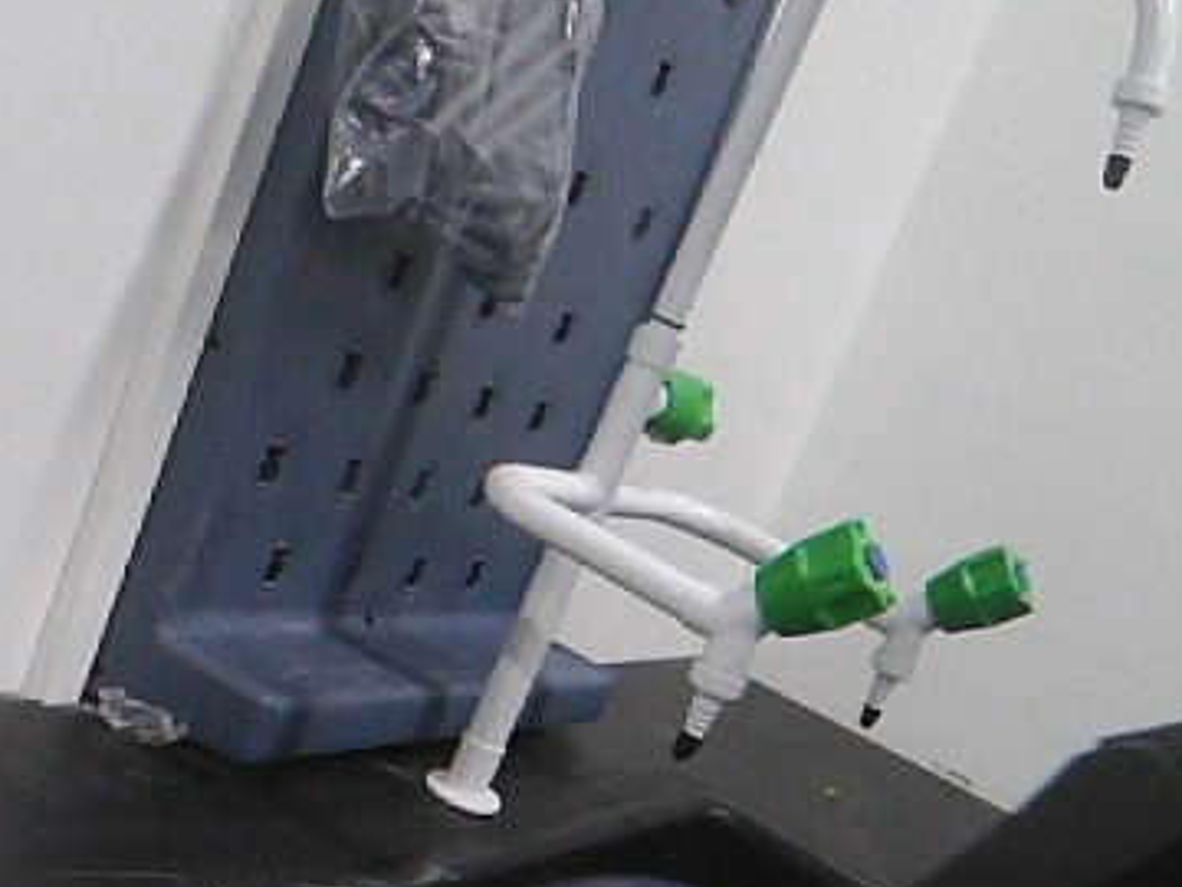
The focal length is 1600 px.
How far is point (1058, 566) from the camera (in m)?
1.405
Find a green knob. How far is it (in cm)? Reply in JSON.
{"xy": [825, 583], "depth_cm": 65.9}
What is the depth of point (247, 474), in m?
0.810
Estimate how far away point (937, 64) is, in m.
1.367
